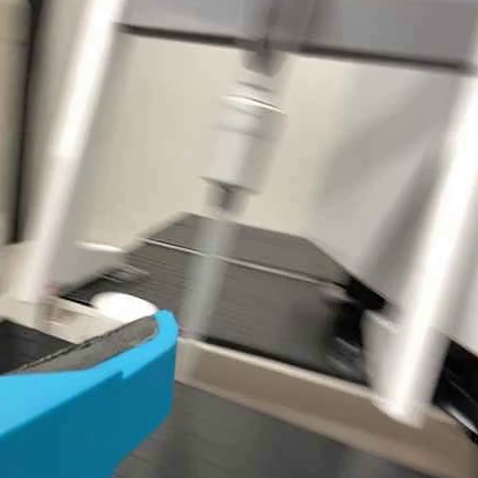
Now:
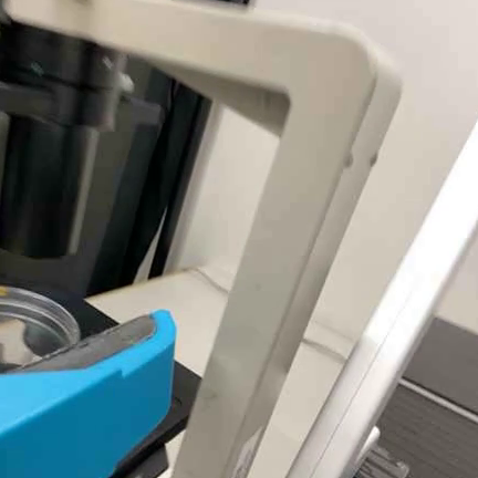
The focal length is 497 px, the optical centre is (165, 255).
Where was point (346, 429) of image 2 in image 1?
[50, 210]
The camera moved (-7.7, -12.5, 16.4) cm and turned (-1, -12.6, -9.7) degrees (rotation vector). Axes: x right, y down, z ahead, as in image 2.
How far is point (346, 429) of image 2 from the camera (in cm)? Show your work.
Match in image 1: (50, 210)
Lens distortion: small
With the camera's turn undone = (50, 210) rotated by (1, 12.6, 9.7) degrees = (170, 193)
Parallax in y = 193 - 429 = -236 px
Pixels from centre = 193 - 255 = -62 px
Depth = (focal length · move down - pixels from centre · move ahead) / parallax = (497 · (-12.5) - (-62) · 16.4) / (-236) = (-6212.5 - (-1016.8)) / (-236) = -5195.7 / (-236) = 22.0 cm
